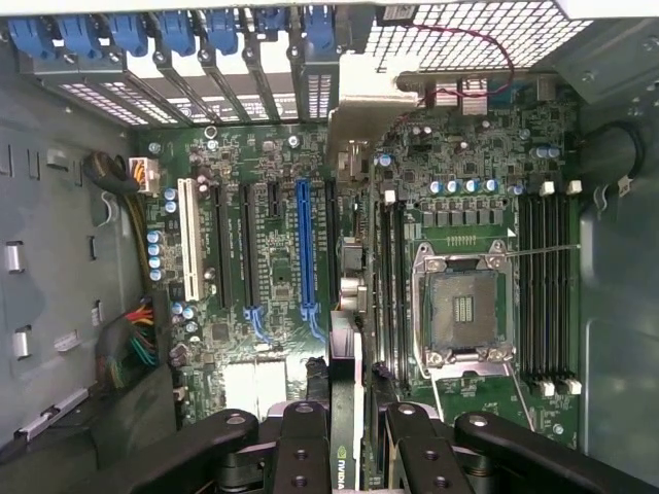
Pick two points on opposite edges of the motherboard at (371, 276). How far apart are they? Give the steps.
Actual size ≈ 31.8 cm
Endpoints: (153, 284), (578, 269)
Size in pixels = √((578 − 153)² + (284 − 269)²) = 425 px
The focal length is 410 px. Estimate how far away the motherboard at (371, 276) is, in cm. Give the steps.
Distance from the camera = focal length × actual size ÷ size in pixels = 410 × 31.8 ÷ 425 = 30.7 cm
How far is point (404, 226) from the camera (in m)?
0.299
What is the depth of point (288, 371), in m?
0.302
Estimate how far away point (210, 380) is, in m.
0.301
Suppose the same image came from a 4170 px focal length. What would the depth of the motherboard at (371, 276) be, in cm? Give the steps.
Distance from the camera = focal length × actual size ÷ size in pixels = 4170 × 31.8 ÷ 425 = 312.0 cm
